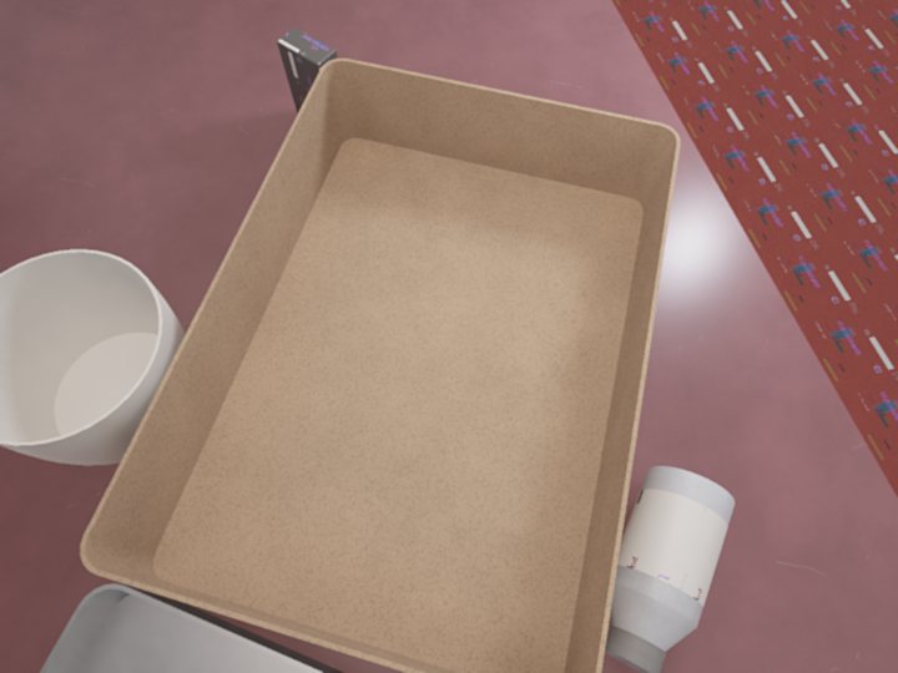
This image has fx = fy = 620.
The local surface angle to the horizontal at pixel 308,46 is 0 deg.
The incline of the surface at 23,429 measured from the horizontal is 80 deg.
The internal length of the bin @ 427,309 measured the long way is 14.0 inches.
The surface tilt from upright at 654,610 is 58 deg.
